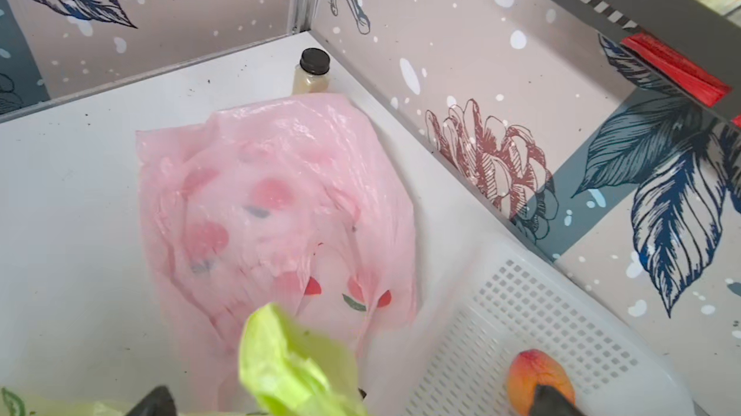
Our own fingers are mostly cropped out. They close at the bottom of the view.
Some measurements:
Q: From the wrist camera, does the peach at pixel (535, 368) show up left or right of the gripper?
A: I'd say right.
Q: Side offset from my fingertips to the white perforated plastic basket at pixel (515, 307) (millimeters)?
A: About 196 mm right, I think.
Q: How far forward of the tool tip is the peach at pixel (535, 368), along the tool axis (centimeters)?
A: 23.2 cm forward.
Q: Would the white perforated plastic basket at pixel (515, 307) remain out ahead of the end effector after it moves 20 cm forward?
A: Yes
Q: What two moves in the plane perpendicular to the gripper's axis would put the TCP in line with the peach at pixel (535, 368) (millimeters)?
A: It's 193 mm right and 268 mm down in the gripper's frame.
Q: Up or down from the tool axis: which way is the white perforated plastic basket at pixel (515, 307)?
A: It's down in the gripper's frame.
